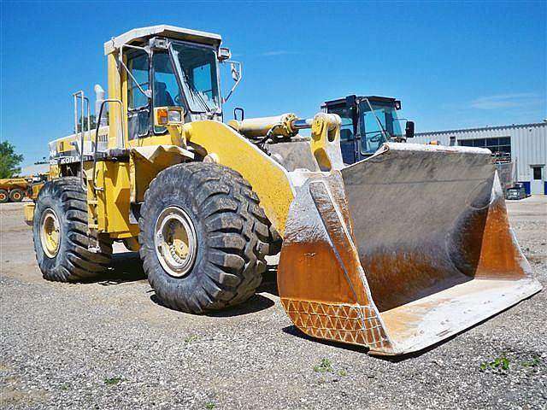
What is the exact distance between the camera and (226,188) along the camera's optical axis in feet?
15.9

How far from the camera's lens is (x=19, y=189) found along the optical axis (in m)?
34.5

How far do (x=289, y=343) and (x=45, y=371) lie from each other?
1688 millimetres

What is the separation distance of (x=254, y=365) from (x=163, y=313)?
1.74m

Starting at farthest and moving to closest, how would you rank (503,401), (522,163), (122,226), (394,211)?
(522,163) > (122,226) > (394,211) > (503,401)

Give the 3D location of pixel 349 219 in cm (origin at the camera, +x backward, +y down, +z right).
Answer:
(-410, 10, 55)

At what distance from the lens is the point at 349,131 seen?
12.7 metres

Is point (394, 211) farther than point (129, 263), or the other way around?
point (129, 263)

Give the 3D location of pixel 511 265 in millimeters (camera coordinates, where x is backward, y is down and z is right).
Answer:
(-5641, 601, 2376)

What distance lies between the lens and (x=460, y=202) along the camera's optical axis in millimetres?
5656

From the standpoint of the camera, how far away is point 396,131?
13234 mm

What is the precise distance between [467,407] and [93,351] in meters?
2.65

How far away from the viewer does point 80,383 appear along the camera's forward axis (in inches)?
140

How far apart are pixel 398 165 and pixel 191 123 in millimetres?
2395

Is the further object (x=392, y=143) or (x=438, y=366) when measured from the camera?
(x=392, y=143)

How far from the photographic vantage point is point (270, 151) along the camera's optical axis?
637cm

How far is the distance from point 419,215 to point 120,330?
9.54 ft

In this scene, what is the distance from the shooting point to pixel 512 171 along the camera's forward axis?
6234 millimetres

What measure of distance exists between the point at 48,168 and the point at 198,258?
520 cm

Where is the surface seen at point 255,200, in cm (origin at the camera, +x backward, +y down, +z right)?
(-489, -4, -16)

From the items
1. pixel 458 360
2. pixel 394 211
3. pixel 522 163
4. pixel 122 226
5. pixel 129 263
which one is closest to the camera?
pixel 458 360

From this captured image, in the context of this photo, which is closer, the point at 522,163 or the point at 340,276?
the point at 340,276

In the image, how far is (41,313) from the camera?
5582 mm
